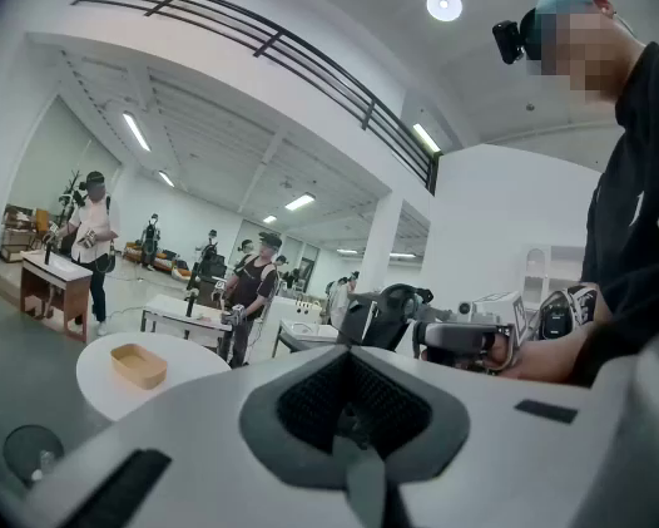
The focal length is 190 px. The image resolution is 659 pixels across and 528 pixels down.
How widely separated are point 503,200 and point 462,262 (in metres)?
1.001

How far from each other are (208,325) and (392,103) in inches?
155.67

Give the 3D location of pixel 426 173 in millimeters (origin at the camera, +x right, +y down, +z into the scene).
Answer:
(1711, -1616, 2900)

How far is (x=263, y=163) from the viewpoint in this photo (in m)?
2.534

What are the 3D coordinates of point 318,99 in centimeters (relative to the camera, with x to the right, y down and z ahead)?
(-14.5, -171.1, 159.5)

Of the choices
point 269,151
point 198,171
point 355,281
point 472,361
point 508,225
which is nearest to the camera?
point 472,361

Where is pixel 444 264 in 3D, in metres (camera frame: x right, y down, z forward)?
(1.578, 0.008, 2.335)

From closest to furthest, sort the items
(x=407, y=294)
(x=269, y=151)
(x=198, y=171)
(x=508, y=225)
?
(x=407, y=294) → (x=508, y=225) → (x=269, y=151) → (x=198, y=171)

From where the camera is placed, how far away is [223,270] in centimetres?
385.7

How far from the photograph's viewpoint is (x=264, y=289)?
1.854m

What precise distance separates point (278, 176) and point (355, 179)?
1478 millimetres

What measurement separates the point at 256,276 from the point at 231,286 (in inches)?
14.15

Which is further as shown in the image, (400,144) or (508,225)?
(400,144)

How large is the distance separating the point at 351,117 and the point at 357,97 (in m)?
0.431

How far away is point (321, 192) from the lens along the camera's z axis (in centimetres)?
346.9

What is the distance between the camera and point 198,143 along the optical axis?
2666mm

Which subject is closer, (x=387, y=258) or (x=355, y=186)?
(x=387, y=258)

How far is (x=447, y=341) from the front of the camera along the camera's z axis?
161mm

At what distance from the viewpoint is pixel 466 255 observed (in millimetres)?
2077

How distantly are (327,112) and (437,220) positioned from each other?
84.99 inches

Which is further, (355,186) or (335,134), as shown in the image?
(355,186)

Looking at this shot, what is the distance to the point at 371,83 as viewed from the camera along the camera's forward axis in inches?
88.38

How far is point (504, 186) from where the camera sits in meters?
1.780
